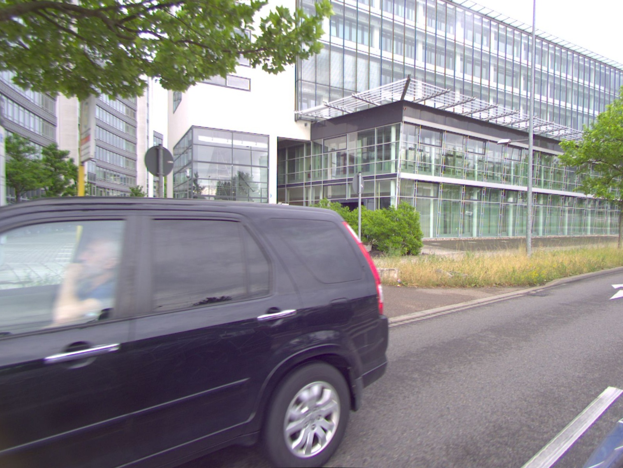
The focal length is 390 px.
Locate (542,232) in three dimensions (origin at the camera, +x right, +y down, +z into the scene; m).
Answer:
(22.13, -0.16, 36.43)

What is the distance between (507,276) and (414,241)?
7675 mm

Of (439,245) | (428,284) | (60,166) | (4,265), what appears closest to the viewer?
(4,265)

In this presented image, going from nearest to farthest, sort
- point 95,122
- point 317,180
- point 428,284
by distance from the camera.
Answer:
1. point 95,122
2. point 428,284
3. point 317,180

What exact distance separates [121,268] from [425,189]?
28.7 metres

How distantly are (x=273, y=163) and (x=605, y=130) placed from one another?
2118 cm

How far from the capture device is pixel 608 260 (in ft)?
51.0

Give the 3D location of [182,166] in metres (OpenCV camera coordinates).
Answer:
(-9.98, -5.03, 30.23)

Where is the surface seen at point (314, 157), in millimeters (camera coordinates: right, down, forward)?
(281, -6756, 35305)

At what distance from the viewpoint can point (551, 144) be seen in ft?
114

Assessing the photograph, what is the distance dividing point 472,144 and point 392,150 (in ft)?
29.0

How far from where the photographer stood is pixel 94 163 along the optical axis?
63952 mm

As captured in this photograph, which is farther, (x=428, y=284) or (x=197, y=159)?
(x=197, y=159)

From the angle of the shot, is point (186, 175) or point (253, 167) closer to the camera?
point (186, 175)

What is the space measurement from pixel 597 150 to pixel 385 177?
40.2 feet

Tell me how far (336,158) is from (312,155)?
2.12 meters

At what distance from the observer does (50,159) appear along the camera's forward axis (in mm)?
41290

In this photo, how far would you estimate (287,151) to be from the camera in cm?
3766

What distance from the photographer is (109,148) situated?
7347 cm

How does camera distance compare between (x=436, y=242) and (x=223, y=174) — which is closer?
(x=436, y=242)

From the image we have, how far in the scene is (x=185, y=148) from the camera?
2910 centimetres

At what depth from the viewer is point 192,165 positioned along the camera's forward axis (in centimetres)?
2711

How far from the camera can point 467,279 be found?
10.4 metres
